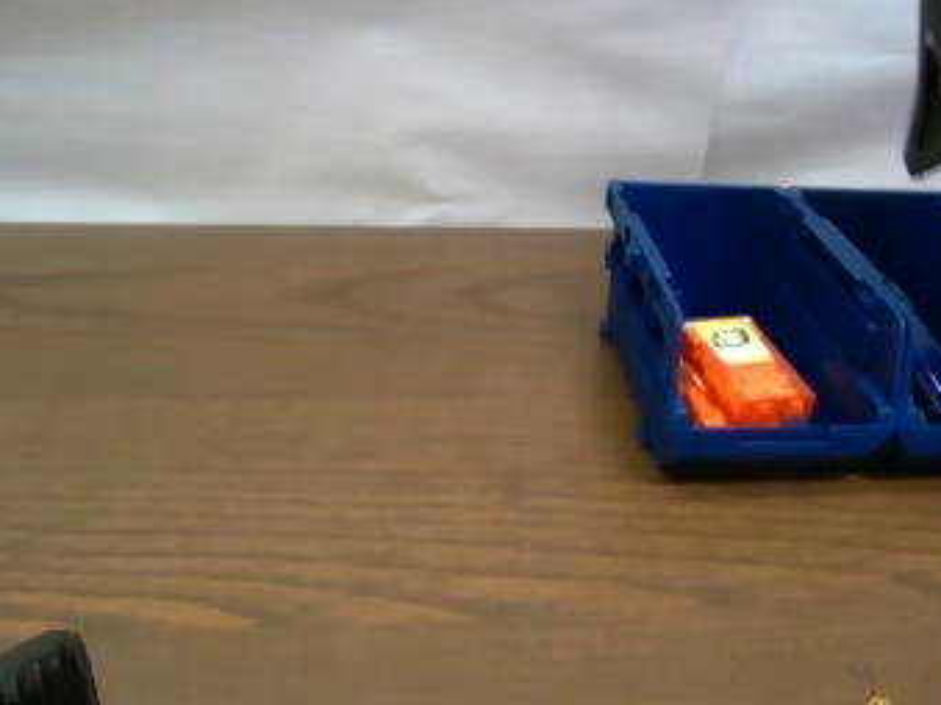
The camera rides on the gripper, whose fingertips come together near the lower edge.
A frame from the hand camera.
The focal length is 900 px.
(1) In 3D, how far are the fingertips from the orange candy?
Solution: 31.3 cm.
